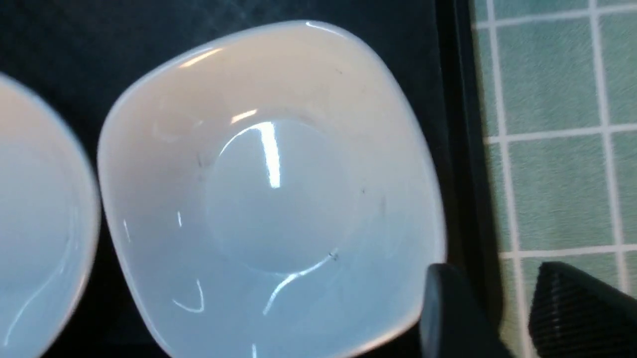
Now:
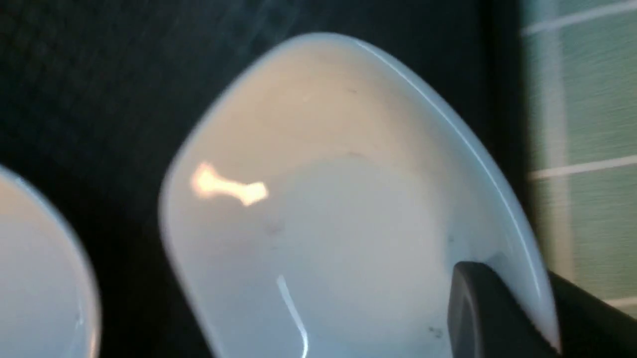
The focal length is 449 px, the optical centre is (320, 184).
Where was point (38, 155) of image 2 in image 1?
[43, 88]
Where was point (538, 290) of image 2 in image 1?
on the gripper
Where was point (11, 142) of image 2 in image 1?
[18, 74]
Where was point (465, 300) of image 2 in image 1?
on the gripper
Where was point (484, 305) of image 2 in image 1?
on the gripper
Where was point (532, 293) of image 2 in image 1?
on the gripper
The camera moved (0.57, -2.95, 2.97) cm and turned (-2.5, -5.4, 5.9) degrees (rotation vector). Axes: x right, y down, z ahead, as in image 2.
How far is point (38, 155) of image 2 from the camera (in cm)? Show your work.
Match in image 1: (43, 88)
Lens distortion: small
Corrected for the turn = (43, 88) rotated by (2.5, 5.4, -5.9) degrees = (87, 99)
Disparity in y = 99 − 155 = -56 px
Pixels from centre = 99 − 184 = -85 px
Depth = (focal length × move down − pixels from centre × move ahead) ÷ disparity = (449 × (-2.95) − (-85) × 2.97) ÷ (-56) = (-1324.55 − (-252.45)) ÷ (-56) = -1072.1 ÷ (-56) = 19.1 cm
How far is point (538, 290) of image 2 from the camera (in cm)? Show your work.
Match in image 1: it moves with the camera, so can't triangulate
Estimated depth ≈ 10.0 cm
